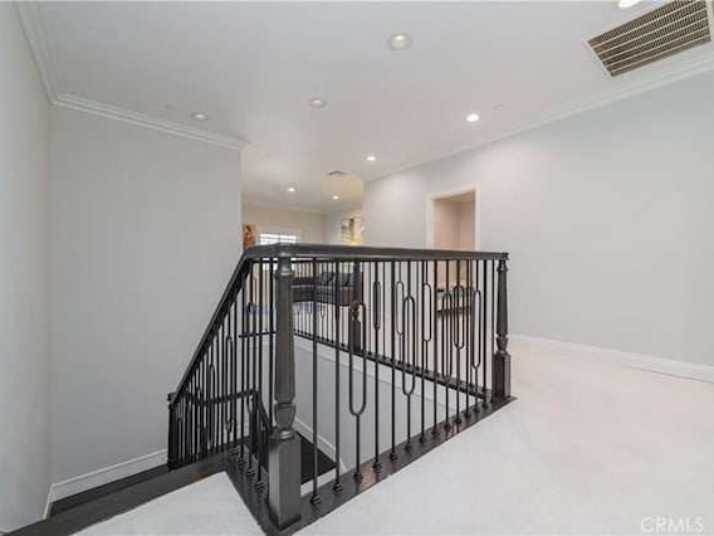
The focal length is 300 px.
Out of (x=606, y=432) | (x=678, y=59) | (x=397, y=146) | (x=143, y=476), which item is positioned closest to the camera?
(x=606, y=432)

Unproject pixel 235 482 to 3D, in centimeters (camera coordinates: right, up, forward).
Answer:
(-50, -89, 126)

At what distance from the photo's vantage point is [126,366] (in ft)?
10.4

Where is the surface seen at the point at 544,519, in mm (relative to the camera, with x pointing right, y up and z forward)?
(697, -929, 1120)

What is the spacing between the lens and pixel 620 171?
111 inches

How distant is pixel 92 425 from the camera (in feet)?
9.78

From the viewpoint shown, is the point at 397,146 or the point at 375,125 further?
the point at 397,146

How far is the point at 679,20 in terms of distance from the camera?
2038 mm

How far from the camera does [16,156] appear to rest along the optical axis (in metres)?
1.82

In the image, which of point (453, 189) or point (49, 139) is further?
point (453, 189)

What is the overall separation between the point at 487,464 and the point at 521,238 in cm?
282

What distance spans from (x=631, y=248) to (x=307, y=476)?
4.05 m

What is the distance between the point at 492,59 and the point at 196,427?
11.9ft

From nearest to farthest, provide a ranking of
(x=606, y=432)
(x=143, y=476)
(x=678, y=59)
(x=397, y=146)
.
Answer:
1. (x=606, y=432)
2. (x=678, y=59)
3. (x=143, y=476)
4. (x=397, y=146)

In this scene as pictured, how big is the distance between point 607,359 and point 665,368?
391 millimetres

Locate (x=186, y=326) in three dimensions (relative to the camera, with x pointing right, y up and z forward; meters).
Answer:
(-1.98, -0.68, 3.54)

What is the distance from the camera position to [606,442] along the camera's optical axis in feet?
5.31

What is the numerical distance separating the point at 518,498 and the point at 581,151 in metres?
3.25

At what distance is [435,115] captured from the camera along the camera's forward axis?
3.32 metres

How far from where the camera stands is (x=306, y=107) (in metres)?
3.12

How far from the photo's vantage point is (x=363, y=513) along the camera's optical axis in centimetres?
112

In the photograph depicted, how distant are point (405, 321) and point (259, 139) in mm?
3383

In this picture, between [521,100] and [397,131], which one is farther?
[397,131]
